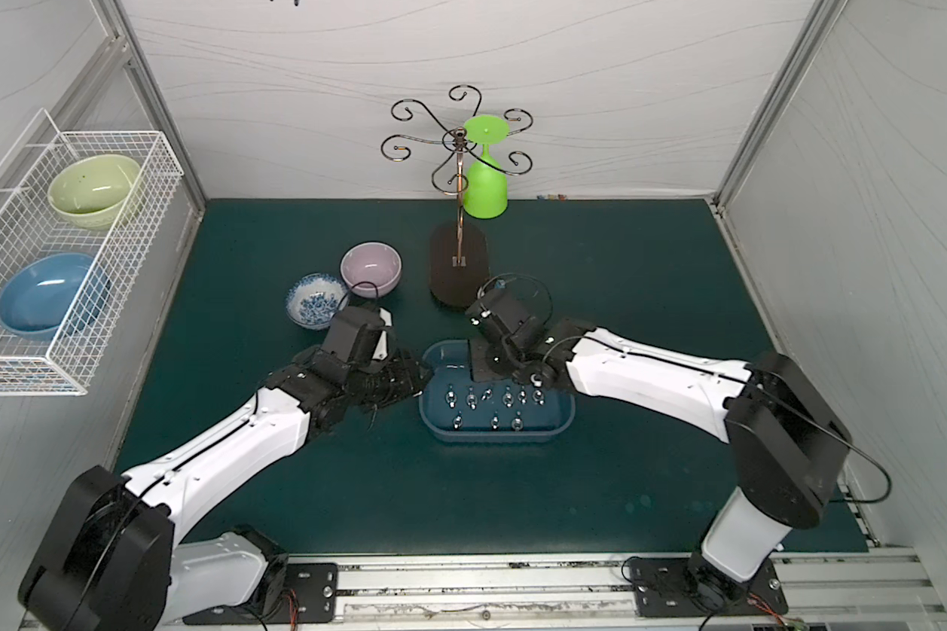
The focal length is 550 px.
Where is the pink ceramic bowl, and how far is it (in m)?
(369, 269), 1.070 m
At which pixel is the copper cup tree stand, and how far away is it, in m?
(459, 256), 1.091 m
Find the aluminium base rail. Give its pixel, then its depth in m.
(912, 582), 0.785 m
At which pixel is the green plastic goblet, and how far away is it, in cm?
(485, 188), 94.9 cm
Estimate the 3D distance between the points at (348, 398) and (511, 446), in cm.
35.9
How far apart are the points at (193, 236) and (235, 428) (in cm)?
78.5
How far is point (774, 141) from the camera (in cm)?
110.7
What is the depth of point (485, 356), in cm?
80.1
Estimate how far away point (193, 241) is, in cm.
119.1
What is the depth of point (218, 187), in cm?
124.0
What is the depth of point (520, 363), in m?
0.68
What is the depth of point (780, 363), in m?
0.49
